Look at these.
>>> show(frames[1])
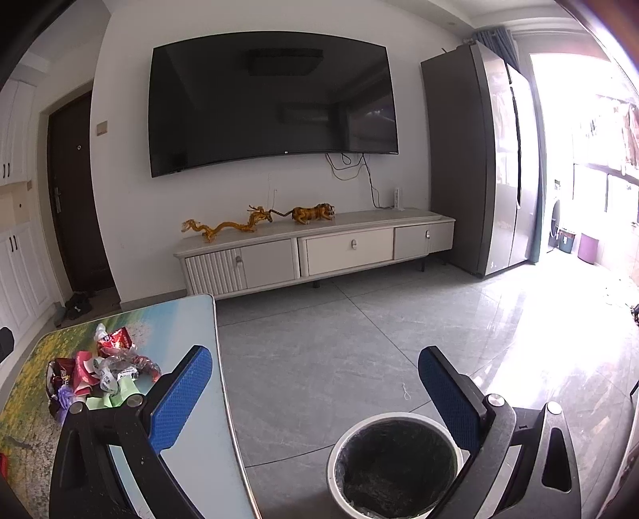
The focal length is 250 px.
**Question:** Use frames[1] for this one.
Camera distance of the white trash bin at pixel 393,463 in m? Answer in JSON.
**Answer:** {"value_m": 0.44}

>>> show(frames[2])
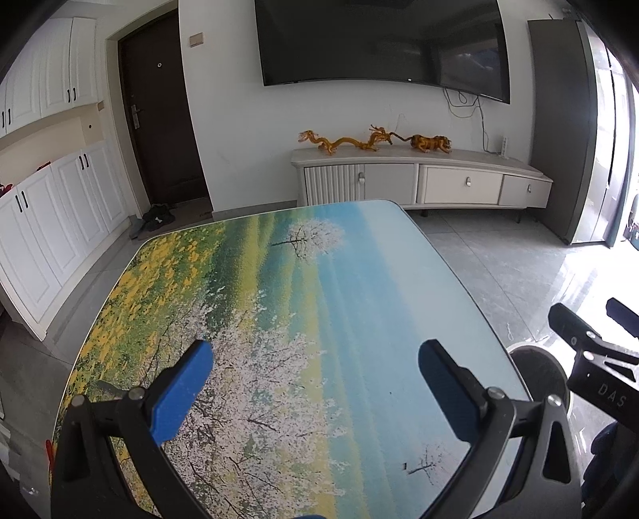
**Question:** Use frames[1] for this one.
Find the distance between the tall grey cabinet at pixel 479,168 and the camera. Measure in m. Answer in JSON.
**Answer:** {"value_m": 1.25}

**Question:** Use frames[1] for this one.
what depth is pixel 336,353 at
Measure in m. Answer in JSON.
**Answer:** {"value_m": 0.99}

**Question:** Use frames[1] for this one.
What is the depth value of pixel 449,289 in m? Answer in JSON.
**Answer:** {"value_m": 1.41}

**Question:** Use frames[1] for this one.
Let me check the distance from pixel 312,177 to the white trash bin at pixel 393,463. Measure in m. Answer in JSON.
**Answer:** {"value_m": 1.47}

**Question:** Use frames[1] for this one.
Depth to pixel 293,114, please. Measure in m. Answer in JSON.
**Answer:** {"value_m": 1.18}

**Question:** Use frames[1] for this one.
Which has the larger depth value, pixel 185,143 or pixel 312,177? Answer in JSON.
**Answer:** {"value": "pixel 312,177"}

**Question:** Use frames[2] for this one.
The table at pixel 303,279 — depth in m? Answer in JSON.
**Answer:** {"value_m": 0.32}

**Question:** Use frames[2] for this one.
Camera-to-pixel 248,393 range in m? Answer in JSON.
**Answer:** {"value_m": 0.20}

